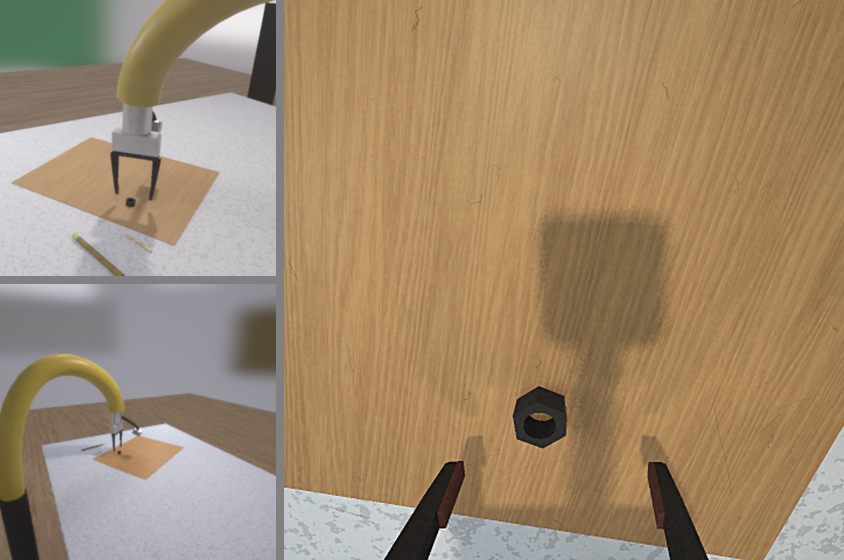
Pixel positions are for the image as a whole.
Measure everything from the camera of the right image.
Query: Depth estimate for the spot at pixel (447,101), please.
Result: 11.6 centimetres.
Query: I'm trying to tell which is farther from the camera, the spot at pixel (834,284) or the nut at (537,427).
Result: The nut at (537,427).
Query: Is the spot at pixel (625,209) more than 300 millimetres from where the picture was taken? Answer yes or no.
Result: No.
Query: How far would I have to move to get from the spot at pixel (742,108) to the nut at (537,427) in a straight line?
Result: 13.6 centimetres.
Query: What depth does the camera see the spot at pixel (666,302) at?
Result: 13.5 centimetres.
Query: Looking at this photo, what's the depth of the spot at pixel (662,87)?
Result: 11.1 centimetres.
